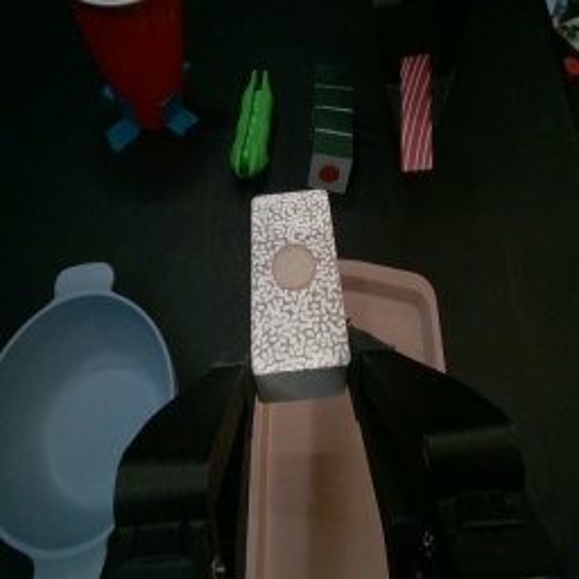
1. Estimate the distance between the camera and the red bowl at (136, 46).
Estimated at 281 millimeters.
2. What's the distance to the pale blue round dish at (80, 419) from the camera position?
Roughly 264 millimeters from the viewpoint.
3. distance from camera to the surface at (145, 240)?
Depth: 320 millimeters.
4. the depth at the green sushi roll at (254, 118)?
335 millimeters.
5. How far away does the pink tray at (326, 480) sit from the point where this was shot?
Looks like 265 millimeters.
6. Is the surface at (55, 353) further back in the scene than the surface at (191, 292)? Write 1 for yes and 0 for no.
0
